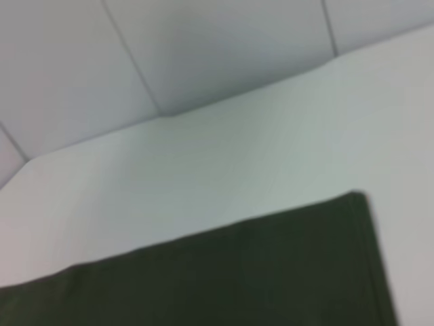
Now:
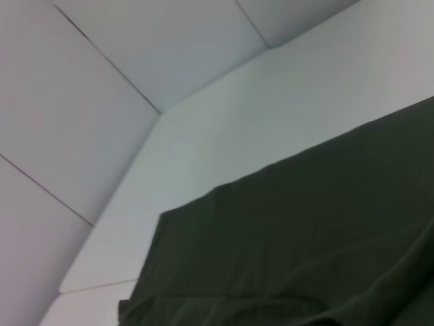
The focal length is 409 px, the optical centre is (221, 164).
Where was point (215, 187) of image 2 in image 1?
[72, 265]
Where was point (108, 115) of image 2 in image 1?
out of view
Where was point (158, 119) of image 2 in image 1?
[23, 165]
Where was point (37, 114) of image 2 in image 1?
out of view
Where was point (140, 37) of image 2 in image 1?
[19, 73]
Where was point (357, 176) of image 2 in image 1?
[232, 280]
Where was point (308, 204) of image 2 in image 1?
[175, 306]
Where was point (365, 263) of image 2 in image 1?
out of view
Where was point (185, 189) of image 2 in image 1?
[34, 261]
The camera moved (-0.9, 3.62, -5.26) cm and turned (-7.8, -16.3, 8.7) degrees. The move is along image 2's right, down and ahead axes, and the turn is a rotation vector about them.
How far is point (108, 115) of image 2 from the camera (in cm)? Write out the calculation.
In image 1: out of view, so can't triangulate
Depth by eye ~ 105.8 cm
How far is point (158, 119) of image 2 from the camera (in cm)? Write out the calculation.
In image 1: (23, 165)
Lens distortion: small
With the camera's turn undone = (23, 165) rotated by (7.8, 16.3, -8.7) degrees = (150, 130)
Disparity in y = 130 - 119 = 11 px
Pixels from centre = 130 - 164 = -34 px
Depth = (focal length * move down - pixels from centre * move ahead) / disparity = (409 * 3.62 - (-34) * (-5.26)) / 11 = (1480.58 - 178.84) / 11 = 1301.74 / 11 = 118.3 cm
